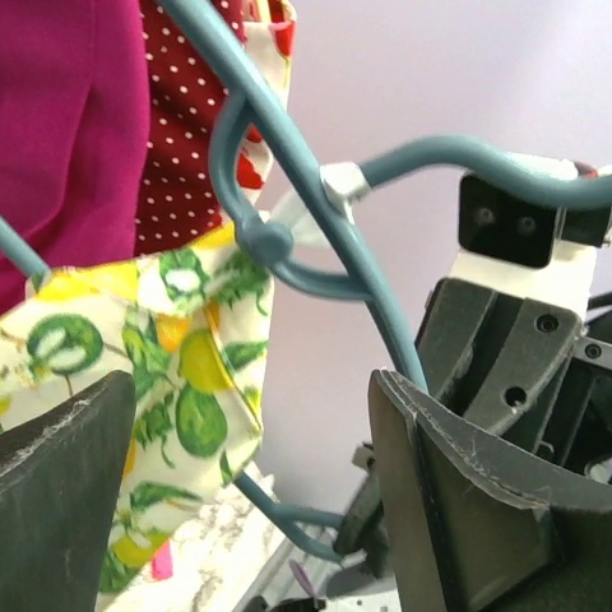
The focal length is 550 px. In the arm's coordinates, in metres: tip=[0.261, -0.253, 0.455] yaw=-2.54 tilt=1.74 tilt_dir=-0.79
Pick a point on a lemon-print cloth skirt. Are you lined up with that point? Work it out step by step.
Lemon-print cloth skirt: pixel (54, 346)
Going straight down, the gripper lands at: (253, 382)
Error right in the picture ~ -0.043 m
Error up in the picture ~ 0.009 m
Picture right, in the arm's axes = (cos(yaw), sin(yaw)) = (cos(-2.54), sin(-2.54)) = (-0.824, -0.566)
Picture up, in the arm's axes = (-sin(yaw), cos(yaw)) = (0.566, -0.824)
Move = error right * picture right + error up * picture up = -0.043 * (-0.824, -0.566) + 0.009 * (0.566, -0.824) = (0.041, 0.017) m
New position = tip + move = (0.261, -0.253) + (0.041, 0.017) = (0.302, -0.236) m
Distance to move = sqrt(0.041**2 + 0.017**2) = 0.044 m
Lined up (within 0.02 m)? 0.044 >= 0.02, so no
